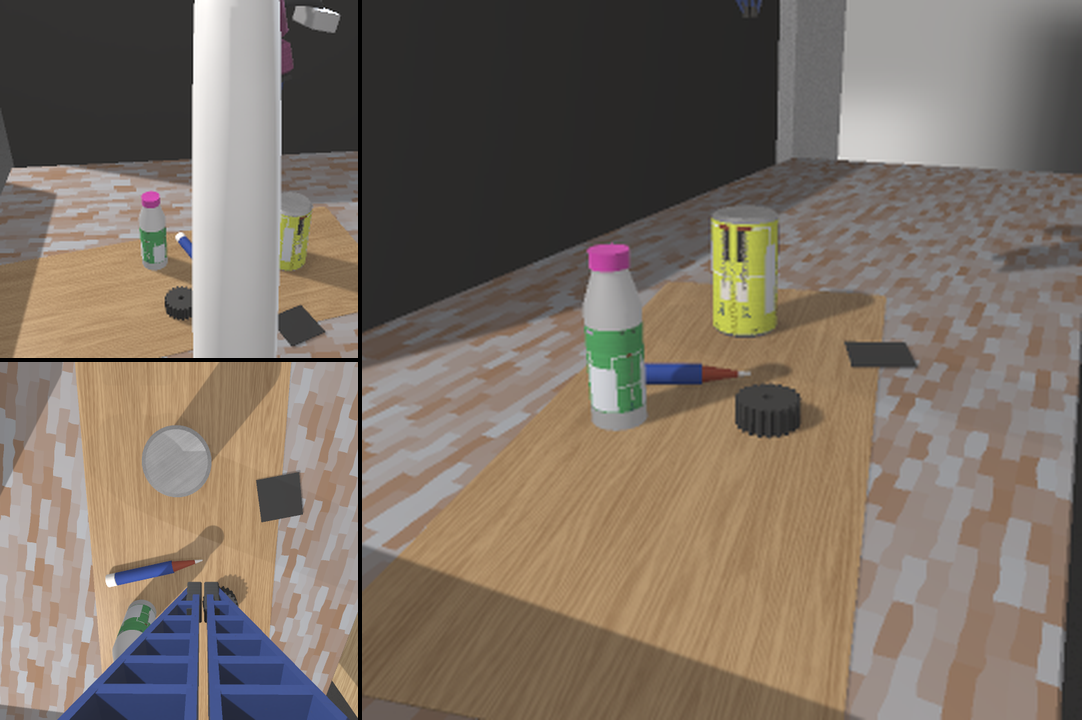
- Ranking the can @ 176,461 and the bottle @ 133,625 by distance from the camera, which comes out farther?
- the bottle
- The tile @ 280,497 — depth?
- approximately 39.8 centimetres
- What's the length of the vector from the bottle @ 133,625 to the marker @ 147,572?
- approximately 7.5 centimetres
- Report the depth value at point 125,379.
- approximately 36.7 centimetres
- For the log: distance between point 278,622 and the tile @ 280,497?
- approximately 19.8 centimetres
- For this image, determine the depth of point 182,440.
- approximately 26.8 centimetres
